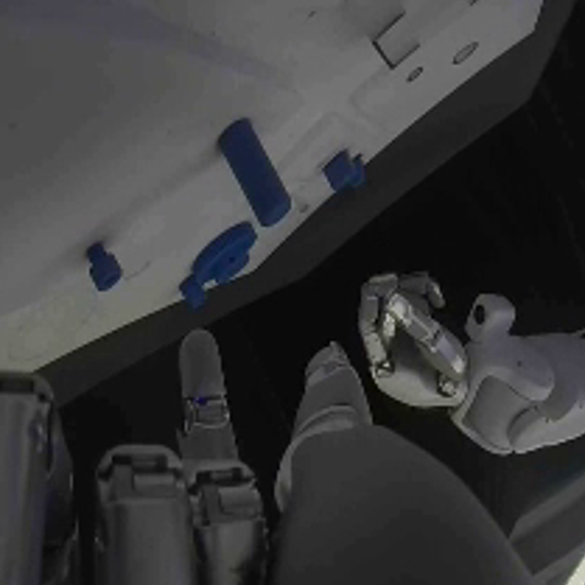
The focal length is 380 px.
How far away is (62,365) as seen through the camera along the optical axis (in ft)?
0.915

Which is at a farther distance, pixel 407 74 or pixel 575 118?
pixel 575 118

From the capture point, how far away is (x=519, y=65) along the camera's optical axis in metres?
0.395

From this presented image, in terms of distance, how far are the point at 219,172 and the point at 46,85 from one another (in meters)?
0.106

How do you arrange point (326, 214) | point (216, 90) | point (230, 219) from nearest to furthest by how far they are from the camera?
point (216, 90) < point (230, 219) < point (326, 214)

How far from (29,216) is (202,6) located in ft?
0.253

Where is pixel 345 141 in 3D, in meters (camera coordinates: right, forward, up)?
(0.039, 0.282, 0.093)

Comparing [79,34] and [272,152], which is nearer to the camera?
[79,34]

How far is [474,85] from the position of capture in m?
0.370

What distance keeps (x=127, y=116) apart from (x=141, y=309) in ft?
0.691

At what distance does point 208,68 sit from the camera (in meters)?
0.122

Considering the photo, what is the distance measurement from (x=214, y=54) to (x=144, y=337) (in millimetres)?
320

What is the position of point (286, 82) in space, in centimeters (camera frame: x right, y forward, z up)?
(-0.2, 17.4, 8.1)

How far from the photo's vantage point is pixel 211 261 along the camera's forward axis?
0.295 metres

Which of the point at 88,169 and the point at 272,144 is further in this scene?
the point at 272,144

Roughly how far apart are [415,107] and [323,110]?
0.129 meters

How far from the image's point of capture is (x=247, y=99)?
15.0 cm

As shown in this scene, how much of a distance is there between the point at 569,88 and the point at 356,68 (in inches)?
59.21

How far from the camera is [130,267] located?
0.225 m

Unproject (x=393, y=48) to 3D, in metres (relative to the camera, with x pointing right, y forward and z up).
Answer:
(0.046, 0.167, 0.094)

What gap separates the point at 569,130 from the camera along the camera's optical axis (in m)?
1.192

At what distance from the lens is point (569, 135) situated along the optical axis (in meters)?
1.194

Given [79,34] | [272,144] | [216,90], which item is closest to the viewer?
[79,34]
